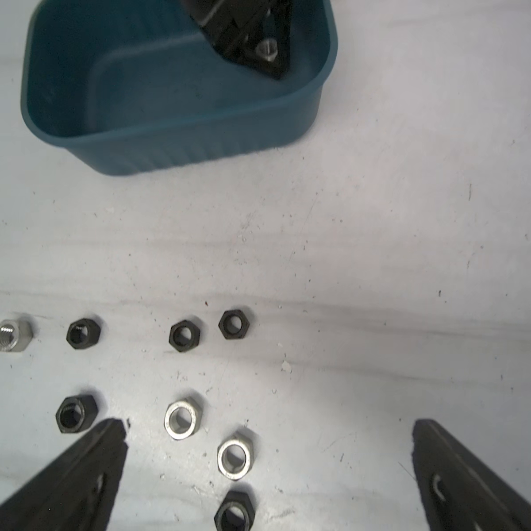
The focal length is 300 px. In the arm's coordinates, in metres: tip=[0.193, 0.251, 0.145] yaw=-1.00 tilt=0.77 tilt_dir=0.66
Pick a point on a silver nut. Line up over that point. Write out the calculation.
Silver nut: pixel (13, 332)
Where the gripper would land: (285, 396)
Gap right in the image ≈ -0.229 m
Gap up in the image ≈ 0.043 m
Image right, in the arm's axes = (cos(yaw), sin(yaw)) = (cos(-1.00), sin(-1.00)) = (0.540, -0.841)
Image up, in the arm's axes = (-sin(yaw), cos(yaw)) = (0.841, 0.540)
Move = gap right × image right + gap up × image up = -0.229 × (0.540, -0.841) + 0.043 × (0.841, 0.540) = (-0.087, 0.216) m
Goal = tip + move = (0.193, 0.251) + (-0.087, 0.216) = (0.106, 0.467) m
Distance to move = √((-0.087)² + 0.216²) = 0.233 m
Lined up before the move (within 0.02 m)? 0.233 ≥ 0.02, so no
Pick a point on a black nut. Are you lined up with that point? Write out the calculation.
Black nut: pixel (78, 408)
Where the gripper would land: (285, 396)
Gap right in the image ≈ -0.160 m
Gap up in the image ≈ -0.010 m
Image right, in the arm's axes = (cos(yaw), sin(yaw)) = (cos(-1.00), sin(-1.00)) = (0.540, -0.841)
Image up, in the arm's axes = (-sin(yaw), cos(yaw)) = (0.841, 0.540)
Move = gap right × image right + gap up × image up = -0.160 × (0.540, -0.841) + (-0.010) × (0.841, 0.540) = (-0.095, 0.129) m
Goal = tip + move = (0.193, 0.251) + (-0.095, 0.129) = (0.098, 0.380) m
Distance to move = √((-0.095)² + 0.129²) = 0.160 m
Lined up (within 0.02 m)? 0.160 ≥ 0.02, so no
